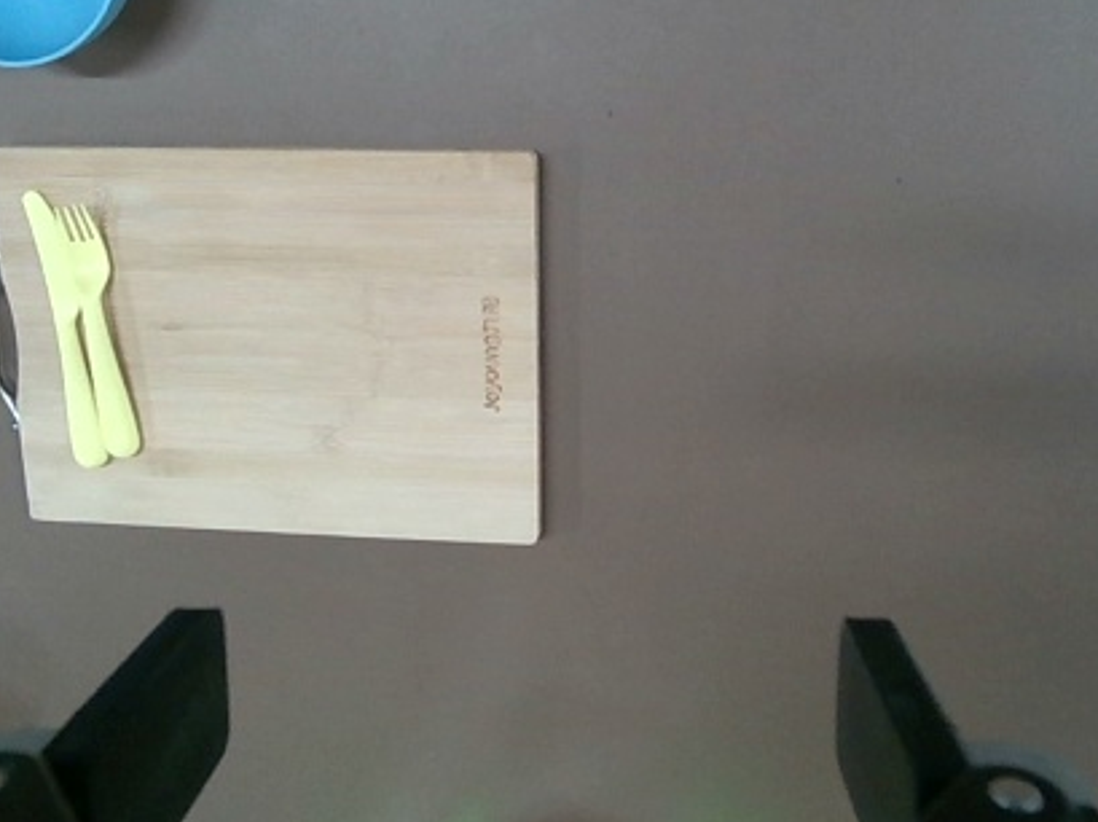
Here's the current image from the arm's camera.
Sliding the wooden cutting board at (326,310) straight sideways out of the frame, which way is the longer trip, left or right?

right

Does the left side of the frame lie nearer to the wooden cutting board at (326,310) than the right side does?

yes

